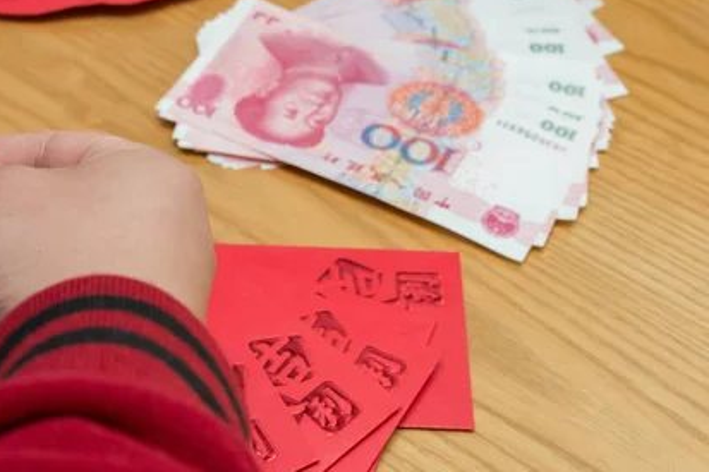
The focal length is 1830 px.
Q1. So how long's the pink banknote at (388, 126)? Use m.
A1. Looks like 0.143 m.

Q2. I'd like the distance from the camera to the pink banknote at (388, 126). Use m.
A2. Close to 0.673 m.

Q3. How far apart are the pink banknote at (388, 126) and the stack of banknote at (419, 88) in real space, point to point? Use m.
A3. I get 0.023 m.

